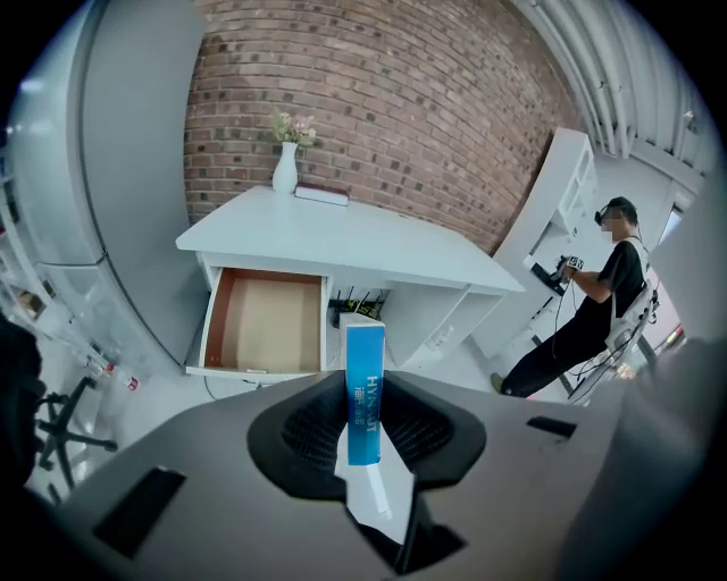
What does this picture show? A fisheye view from a gripper holding a blue and white box in front of a white desk with an open drawer, with a person wearing a headset at the right.
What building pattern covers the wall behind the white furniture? Brick
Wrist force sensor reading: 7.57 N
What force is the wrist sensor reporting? The wrist sensor is reporting a force of 7.57 N.
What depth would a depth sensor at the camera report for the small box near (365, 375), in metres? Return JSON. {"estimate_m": 0.096}
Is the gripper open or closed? Closed
